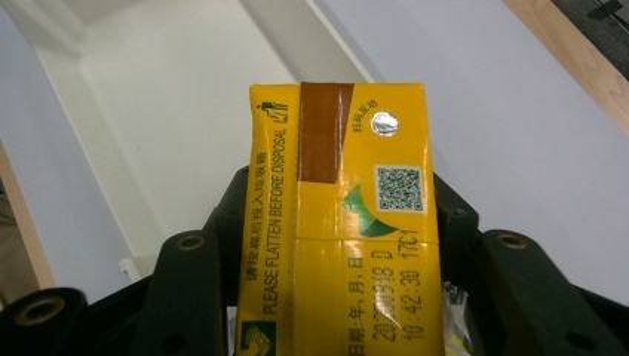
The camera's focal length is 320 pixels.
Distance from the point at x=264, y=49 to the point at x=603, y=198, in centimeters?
~33.8 cm
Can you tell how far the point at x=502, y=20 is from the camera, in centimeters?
~33.8 cm
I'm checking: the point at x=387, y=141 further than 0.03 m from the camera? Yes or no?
yes
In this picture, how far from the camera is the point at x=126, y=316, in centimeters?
~6.5 cm
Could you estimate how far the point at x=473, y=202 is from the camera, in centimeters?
~28.3 cm
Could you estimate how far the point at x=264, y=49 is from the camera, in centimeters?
~31.5 cm
